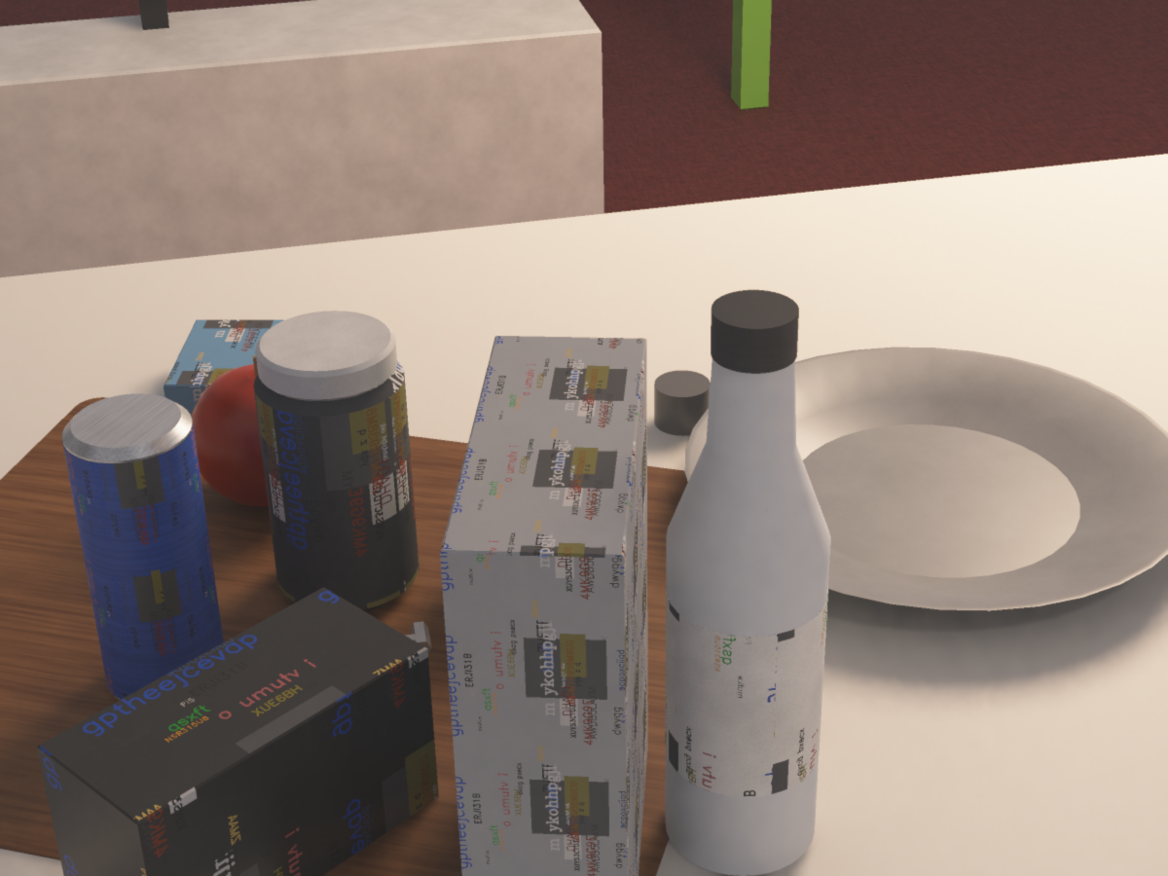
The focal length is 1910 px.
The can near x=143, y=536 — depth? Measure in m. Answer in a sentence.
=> As far as I can tell, the can near x=143, y=536 is 0.788 metres from the camera.
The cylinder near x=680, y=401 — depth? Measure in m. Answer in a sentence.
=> As far as I can tell, the cylinder near x=680, y=401 is 1.026 metres from the camera.
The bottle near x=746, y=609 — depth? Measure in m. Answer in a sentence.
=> As far as I can tell, the bottle near x=746, y=609 is 0.678 metres from the camera.
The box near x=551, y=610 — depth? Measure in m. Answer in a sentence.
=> As far as I can tell, the box near x=551, y=610 is 0.598 metres from the camera.
